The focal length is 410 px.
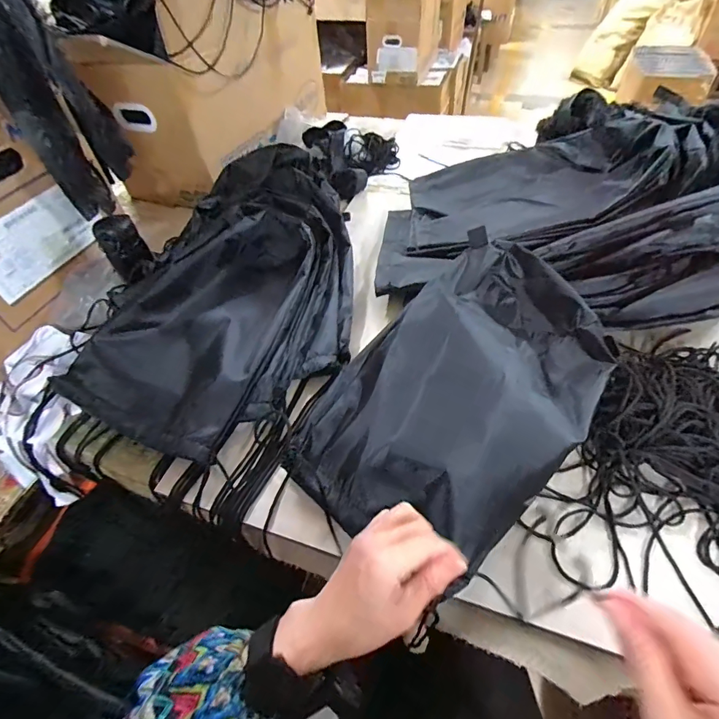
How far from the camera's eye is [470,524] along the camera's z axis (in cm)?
38.6

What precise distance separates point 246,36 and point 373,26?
1.412 metres

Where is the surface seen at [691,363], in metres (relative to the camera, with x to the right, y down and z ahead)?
(0.422, 0.005, 0.516)

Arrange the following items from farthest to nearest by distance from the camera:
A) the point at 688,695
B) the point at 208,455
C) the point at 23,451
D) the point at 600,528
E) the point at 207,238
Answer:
the point at 207,238 → the point at 23,451 → the point at 208,455 → the point at 600,528 → the point at 688,695

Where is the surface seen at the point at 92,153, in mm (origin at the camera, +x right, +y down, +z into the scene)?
(-429, -332, 653)

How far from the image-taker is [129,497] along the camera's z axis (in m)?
0.915

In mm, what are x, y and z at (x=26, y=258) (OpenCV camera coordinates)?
(-483, -146, 589)

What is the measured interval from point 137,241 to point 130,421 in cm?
31.0

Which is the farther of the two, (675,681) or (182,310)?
(182,310)

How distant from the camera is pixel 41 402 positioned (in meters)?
0.563

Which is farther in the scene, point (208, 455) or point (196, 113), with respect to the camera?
point (196, 113)

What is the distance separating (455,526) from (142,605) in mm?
712

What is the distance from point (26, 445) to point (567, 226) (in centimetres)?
83.1

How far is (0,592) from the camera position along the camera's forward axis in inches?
31.40

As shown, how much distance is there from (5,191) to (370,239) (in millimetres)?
573

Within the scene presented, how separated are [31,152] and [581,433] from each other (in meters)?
0.790

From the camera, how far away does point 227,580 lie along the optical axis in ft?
2.724

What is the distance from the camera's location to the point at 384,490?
0.402 metres

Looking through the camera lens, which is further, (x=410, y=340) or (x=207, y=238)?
(x=207, y=238)

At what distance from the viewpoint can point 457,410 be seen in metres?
0.434

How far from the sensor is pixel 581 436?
42.8cm

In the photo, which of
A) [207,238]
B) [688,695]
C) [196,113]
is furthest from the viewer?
[196,113]

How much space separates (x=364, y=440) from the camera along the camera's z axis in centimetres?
42.7
